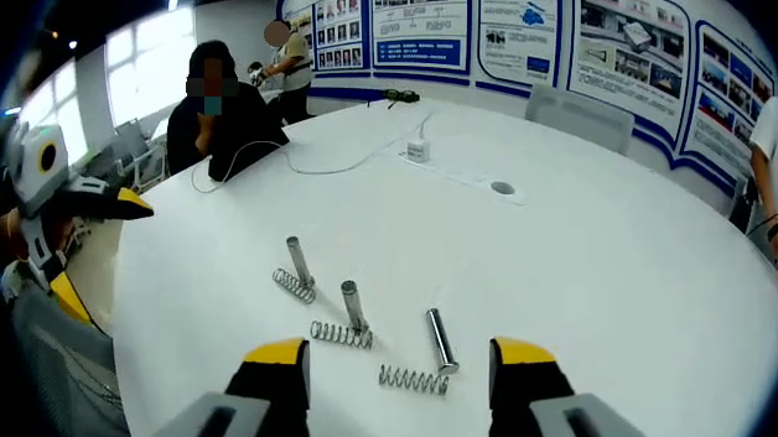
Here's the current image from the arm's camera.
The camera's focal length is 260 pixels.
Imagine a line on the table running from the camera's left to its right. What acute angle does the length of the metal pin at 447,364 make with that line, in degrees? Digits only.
86

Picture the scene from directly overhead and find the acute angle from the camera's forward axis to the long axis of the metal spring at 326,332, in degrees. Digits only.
80

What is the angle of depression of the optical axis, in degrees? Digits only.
36

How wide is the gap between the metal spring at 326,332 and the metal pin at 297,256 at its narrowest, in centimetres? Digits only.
4

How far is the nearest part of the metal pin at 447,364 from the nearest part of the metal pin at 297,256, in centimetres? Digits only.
12

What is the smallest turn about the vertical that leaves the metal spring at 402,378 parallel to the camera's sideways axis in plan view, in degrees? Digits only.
15

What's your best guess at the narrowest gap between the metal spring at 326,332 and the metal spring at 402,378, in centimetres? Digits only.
2

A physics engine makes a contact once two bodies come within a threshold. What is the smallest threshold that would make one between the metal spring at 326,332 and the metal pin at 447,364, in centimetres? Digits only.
5

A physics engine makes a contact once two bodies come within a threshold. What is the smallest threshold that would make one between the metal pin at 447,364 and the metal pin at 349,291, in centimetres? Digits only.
5

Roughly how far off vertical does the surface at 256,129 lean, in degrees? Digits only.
19

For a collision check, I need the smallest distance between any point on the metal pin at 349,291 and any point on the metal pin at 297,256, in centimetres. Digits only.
7

